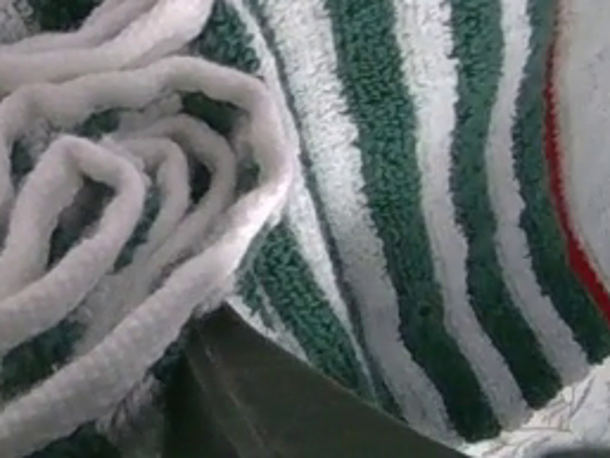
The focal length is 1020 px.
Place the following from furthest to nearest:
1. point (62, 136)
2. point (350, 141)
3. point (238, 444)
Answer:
point (350, 141), point (62, 136), point (238, 444)

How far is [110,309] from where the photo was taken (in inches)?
4.60

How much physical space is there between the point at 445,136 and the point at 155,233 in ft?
0.241

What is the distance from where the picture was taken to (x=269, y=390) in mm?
94

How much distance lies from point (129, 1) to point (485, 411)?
0.485 ft

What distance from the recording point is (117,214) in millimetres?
113

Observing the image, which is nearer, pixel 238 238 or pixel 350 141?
pixel 238 238

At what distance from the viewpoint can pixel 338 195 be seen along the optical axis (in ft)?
0.571

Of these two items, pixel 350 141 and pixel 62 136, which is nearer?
pixel 62 136

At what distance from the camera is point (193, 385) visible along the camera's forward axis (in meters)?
0.097

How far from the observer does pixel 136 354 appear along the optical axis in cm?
11.1

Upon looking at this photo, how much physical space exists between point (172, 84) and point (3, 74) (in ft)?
0.067

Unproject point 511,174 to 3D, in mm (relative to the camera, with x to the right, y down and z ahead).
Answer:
(36, -10, 202)

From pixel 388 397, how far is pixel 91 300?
0.121 metres

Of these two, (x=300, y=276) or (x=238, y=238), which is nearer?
(x=238, y=238)

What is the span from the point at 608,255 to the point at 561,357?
0.080 feet

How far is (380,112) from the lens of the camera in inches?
6.57

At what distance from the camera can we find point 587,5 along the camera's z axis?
18.6 centimetres

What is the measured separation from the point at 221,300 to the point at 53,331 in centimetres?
2.0

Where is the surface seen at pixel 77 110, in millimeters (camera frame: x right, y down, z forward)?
(-27, -14, 119)

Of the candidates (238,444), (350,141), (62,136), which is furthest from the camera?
(350,141)

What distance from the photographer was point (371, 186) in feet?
0.581

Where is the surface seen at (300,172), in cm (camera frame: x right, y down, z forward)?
(-0.1, -0.9, 15.9)
